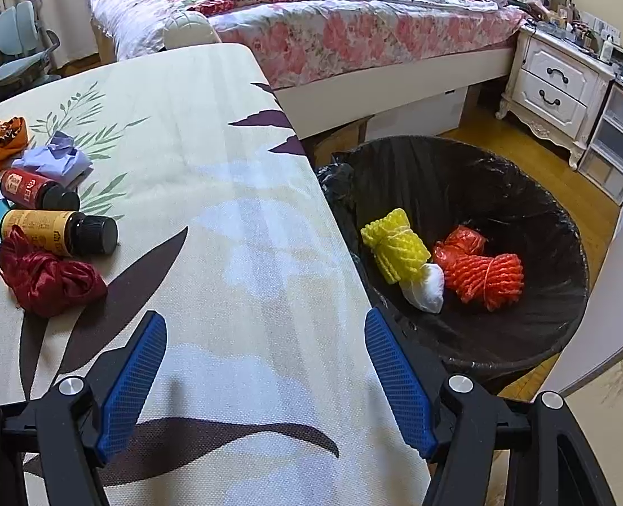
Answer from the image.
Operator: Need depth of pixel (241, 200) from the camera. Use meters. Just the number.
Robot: 0.185
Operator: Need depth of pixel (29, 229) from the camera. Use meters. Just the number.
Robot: 0.130
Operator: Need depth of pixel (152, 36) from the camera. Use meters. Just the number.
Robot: 0.521
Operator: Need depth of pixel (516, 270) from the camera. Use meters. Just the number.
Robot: 0.276
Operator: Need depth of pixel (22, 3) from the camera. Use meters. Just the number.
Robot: 1.186
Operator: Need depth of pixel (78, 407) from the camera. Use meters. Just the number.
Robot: 0.063
